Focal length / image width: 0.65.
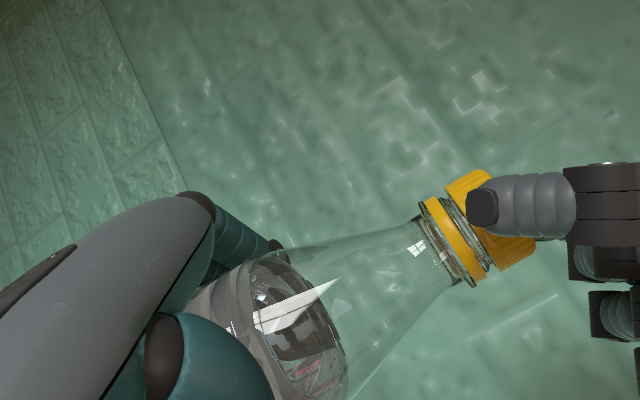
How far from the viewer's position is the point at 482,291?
321 millimetres

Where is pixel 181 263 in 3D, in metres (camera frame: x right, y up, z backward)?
(-0.035, -0.016, -0.108)

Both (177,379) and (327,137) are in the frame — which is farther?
(327,137)

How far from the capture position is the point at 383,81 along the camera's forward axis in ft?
1.224

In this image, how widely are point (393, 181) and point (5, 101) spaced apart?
1.717 feet

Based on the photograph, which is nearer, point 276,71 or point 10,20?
point 276,71

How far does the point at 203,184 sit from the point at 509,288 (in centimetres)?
29.2

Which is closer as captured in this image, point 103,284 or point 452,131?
point 103,284

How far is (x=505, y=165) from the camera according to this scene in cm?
32.8

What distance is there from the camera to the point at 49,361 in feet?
0.231

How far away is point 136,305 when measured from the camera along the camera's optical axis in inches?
3.49

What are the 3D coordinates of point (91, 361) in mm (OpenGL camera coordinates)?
(-40, -28, -74)

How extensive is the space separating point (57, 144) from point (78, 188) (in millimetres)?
69

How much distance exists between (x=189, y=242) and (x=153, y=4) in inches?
18.24

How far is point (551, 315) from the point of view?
303 millimetres

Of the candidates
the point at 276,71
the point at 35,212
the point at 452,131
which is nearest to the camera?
the point at 452,131

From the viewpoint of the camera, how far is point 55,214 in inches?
19.31

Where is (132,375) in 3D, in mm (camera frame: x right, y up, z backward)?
(-35, -33, -80)

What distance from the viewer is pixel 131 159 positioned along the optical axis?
46.2 centimetres

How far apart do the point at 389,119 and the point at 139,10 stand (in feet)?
1.089

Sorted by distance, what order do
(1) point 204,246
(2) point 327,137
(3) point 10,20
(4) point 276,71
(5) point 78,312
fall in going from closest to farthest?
(5) point 78,312, (1) point 204,246, (2) point 327,137, (4) point 276,71, (3) point 10,20

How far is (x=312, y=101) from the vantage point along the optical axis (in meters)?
0.395

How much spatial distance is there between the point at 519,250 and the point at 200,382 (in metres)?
0.092
